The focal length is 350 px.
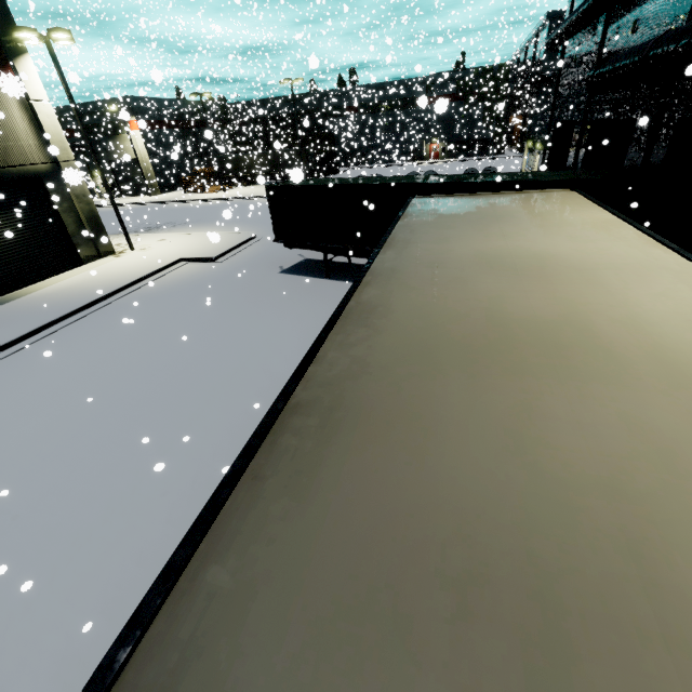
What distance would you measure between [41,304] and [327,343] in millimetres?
17275

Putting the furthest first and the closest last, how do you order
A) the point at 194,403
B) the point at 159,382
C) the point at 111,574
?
the point at 159,382
the point at 194,403
the point at 111,574

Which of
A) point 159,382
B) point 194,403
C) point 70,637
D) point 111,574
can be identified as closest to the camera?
point 70,637

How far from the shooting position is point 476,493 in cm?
122

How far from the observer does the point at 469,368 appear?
185 cm

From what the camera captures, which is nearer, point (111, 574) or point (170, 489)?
point (111, 574)

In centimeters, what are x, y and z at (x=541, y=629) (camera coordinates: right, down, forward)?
(50, 73, 89)

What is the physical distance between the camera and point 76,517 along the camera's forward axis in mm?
5867

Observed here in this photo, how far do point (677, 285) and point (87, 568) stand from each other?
7691mm

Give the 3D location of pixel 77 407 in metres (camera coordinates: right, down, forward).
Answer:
(-6.59, 1.50, 8.49)

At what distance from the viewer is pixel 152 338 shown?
11258mm

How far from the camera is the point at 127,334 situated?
1170cm

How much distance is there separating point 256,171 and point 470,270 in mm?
49790

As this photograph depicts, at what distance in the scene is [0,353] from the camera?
36.7 feet

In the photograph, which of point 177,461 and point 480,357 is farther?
point 177,461

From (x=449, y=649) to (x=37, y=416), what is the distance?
10.7 metres

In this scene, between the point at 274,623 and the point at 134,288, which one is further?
the point at 134,288

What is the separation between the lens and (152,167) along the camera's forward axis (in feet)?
148

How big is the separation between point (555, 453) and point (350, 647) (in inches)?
38.7

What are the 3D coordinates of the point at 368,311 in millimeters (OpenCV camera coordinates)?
(162, -248, 2523)

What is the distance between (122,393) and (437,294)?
356 inches

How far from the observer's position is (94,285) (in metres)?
15.6

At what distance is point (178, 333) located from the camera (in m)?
11.4
